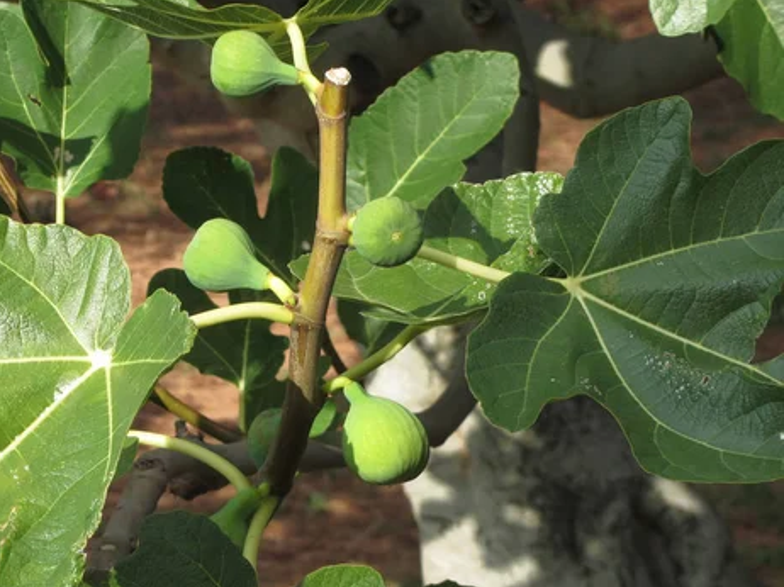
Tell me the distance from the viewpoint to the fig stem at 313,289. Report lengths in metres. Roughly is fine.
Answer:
The distance between the lens and the fig stem at 313,289 is 0.72m.
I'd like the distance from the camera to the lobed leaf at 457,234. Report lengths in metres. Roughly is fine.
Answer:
Along the camera's viewing axis, the lobed leaf at 457,234 is 0.88m out.
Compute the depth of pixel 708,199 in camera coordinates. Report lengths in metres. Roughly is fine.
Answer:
Measured from the camera, pixel 708,199 is 0.82m away.
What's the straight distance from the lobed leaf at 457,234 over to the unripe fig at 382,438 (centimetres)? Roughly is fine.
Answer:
A string stretched from the lobed leaf at 457,234 to the unripe fig at 382,438 would measure 15cm.
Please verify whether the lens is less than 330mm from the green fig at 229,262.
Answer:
no
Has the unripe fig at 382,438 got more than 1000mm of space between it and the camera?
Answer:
no
